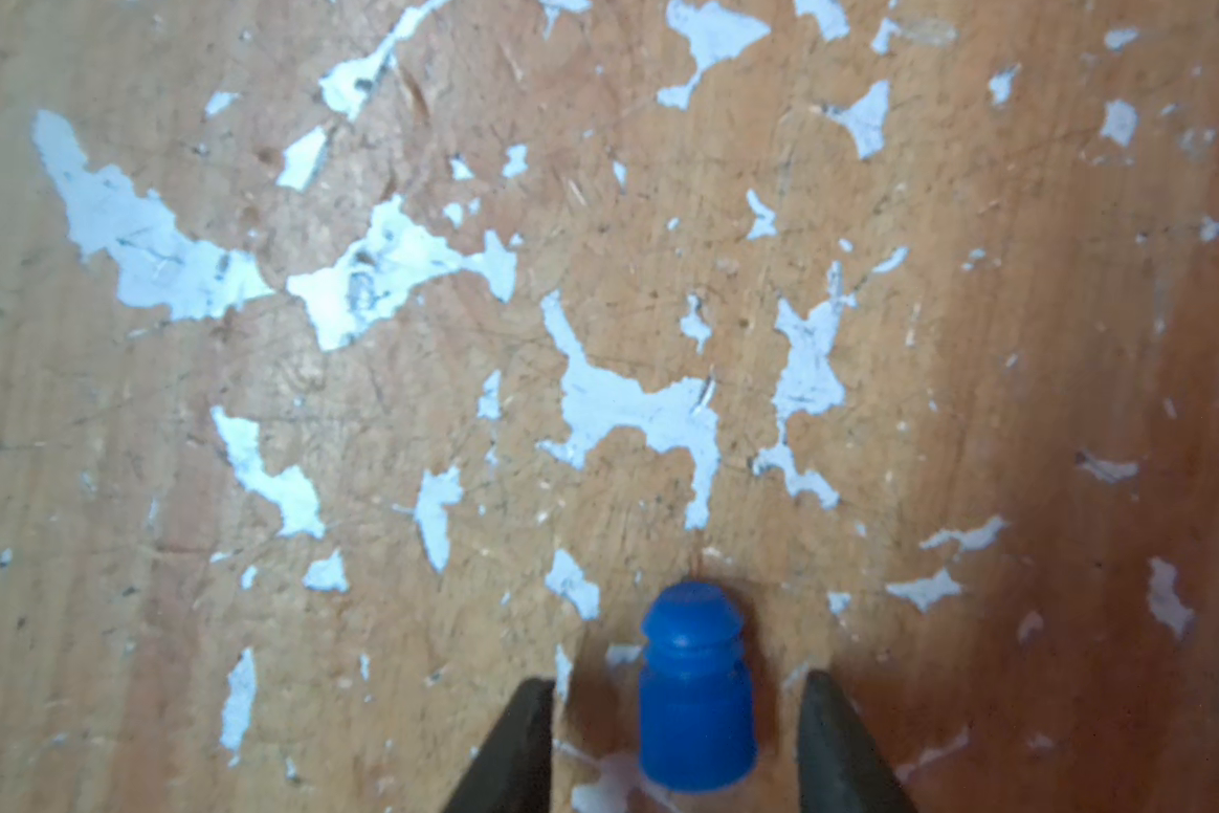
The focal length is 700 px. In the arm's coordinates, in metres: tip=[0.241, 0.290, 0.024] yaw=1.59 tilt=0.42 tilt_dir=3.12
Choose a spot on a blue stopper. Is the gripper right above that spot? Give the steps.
Blue stopper: pixel (694, 706)
Where the gripper would land: (682, 714)
Gap right in the image ≈ 0.002 m
Gap up in the image ≈ 0.003 m
Image right, in the arm's axes = (cos(yaw), sin(yaw)) = (cos(1.59), sin(1.59)) = (-0.019, 1.000)
Image up, in the arm's axes = (-sin(yaw), cos(yaw)) = (-1.000, -0.019)
Move = gap right × image right + gap up × image up = 0.002 × (-0.019, 1.000) + 0.003 × (-1.000, -0.019) = (-0.003, 0.002) m
Goal = tip + move = (0.241, 0.290) + (-0.003, 0.002) = (0.238, 0.292) m
Length of the move = √((-0.003)² + 0.002²) = 0.004 m
Lined up (within 0.02 m)? 0.004 < 0.02, so yes
